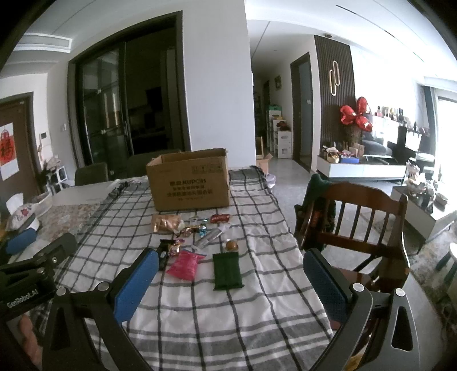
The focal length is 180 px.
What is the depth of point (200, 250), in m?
0.365
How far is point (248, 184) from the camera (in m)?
0.666
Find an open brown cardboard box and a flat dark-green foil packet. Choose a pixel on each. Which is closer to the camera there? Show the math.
Open brown cardboard box: pixel (189, 179), depth ≈ 47.2 cm
Flat dark-green foil packet: pixel (226, 270), depth ≈ 30.3 cm
Comparison: 30.3 < 47.2
Closer to the camera: flat dark-green foil packet
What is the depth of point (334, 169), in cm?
202.7
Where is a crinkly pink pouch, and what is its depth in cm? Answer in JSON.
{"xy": [185, 263], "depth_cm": 30.3}
